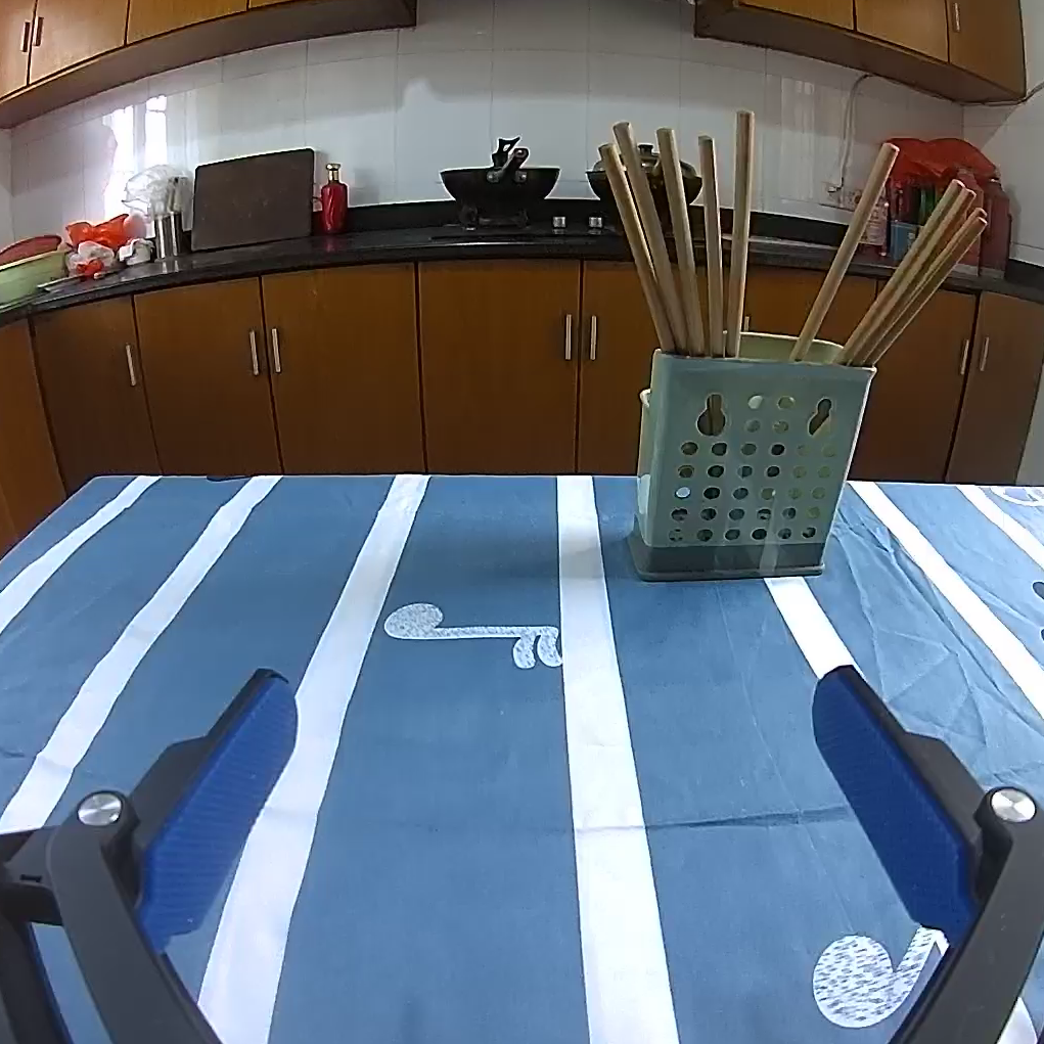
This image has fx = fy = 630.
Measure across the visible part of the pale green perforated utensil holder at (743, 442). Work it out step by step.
True size ≈ 15.8 cm
Edge pixels: (742, 576), (761, 334)
Size in pixels = √((761 − 742)² + (576 − 334)²) = 243 px
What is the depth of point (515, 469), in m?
1.62
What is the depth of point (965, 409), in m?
1.64
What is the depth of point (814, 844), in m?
0.22
